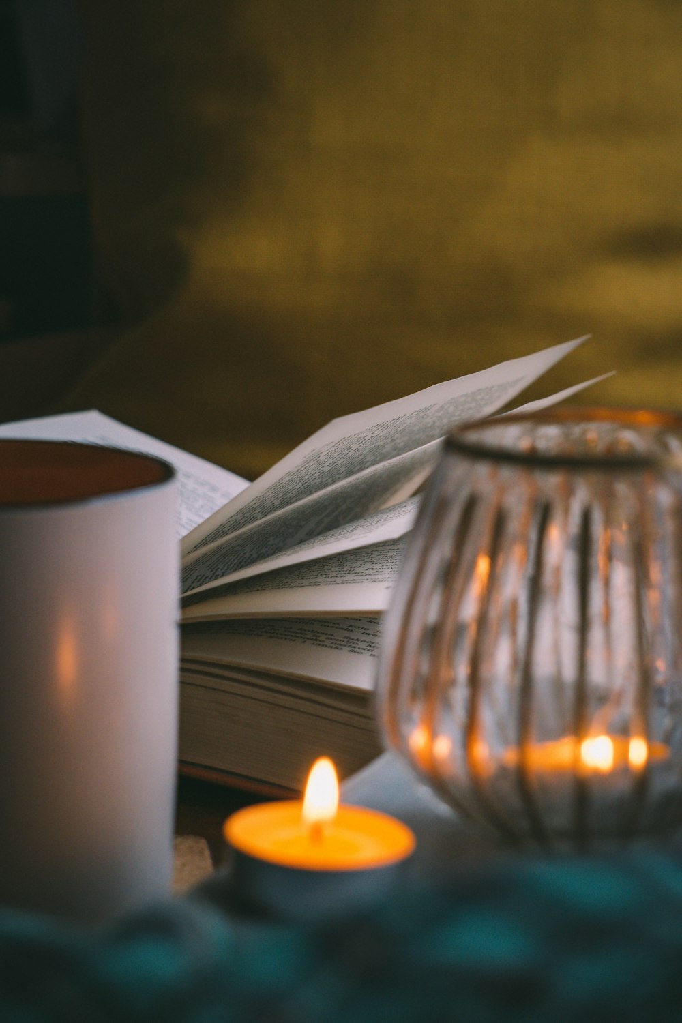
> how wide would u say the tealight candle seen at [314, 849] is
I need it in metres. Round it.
0.04m
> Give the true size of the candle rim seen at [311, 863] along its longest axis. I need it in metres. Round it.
0.04m
